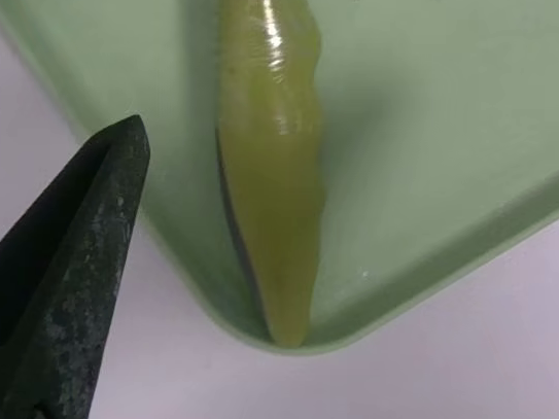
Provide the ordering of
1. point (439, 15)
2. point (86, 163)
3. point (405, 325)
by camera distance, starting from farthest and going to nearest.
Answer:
point (405, 325) > point (439, 15) > point (86, 163)

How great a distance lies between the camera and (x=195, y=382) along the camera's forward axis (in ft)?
0.737

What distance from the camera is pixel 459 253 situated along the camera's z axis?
0.675 feet

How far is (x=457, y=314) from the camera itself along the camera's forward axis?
8.39 inches

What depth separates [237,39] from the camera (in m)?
0.168

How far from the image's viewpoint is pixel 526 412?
0.721 feet

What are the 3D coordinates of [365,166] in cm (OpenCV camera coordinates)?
(2.7, -1.3, 20.2)

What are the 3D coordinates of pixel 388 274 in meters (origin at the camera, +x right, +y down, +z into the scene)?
(0.035, 0.020, 0.210)

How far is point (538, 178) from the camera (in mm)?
200

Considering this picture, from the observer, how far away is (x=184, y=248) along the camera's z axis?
0.695 feet

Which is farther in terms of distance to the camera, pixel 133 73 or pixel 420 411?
pixel 420 411

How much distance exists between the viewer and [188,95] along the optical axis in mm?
201

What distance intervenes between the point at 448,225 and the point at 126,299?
105 mm

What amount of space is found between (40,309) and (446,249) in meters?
0.149

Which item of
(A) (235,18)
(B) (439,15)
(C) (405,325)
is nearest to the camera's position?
(A) (235,18)

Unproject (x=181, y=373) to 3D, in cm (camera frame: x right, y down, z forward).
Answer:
(-3.1, 5.3, 22.4)

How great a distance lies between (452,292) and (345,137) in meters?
0.061

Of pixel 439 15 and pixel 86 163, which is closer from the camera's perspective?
pixel 86 163

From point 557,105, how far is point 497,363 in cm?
8.6

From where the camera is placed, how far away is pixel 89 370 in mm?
97

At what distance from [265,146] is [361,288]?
6.3cm

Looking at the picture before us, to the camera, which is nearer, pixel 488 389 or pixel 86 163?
pixel 86 163
